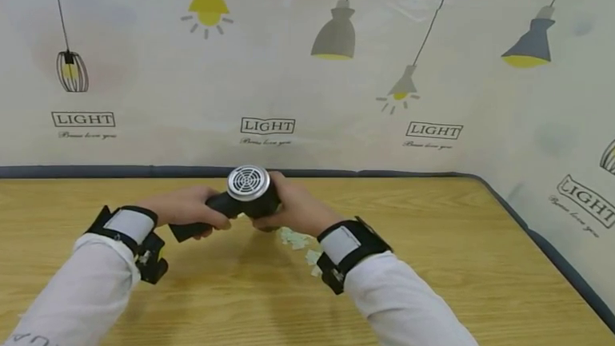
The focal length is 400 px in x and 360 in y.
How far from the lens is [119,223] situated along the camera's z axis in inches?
15.07

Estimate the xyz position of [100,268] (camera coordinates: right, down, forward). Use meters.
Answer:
(-0.179, 0.093, 0.336)

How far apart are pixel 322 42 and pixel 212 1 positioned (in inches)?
6.65

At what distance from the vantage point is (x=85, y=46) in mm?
503

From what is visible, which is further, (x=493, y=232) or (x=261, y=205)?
(x=493, y=232)

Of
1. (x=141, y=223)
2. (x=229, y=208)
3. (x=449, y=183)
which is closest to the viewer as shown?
(x=141, y=223)

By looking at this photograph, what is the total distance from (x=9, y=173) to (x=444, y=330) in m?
0.667

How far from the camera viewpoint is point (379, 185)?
29.96 inches

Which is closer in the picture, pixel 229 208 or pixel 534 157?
pixel 229 208

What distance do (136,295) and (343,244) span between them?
0.921 ft

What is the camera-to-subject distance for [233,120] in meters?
0.637

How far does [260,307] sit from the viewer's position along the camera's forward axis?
1.721 ft

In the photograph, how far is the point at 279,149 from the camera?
2.292ft

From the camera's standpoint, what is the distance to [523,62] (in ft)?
2.109

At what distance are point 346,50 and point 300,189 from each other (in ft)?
0.819

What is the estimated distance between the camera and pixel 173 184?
68.9 centimetres

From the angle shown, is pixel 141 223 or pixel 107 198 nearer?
pixel 141 223

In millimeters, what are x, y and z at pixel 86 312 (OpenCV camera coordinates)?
(-175, 124, 309)

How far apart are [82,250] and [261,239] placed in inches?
11.99

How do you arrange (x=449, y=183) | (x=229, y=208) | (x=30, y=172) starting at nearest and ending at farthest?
(x=229, y=208), (x=30, y=172), (x=449, y=183)

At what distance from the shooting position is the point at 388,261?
40.8cm

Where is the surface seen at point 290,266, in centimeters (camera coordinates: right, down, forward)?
(-2.5, 14.5, 58.4)

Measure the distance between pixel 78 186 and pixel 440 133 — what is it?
63.3 centimetres
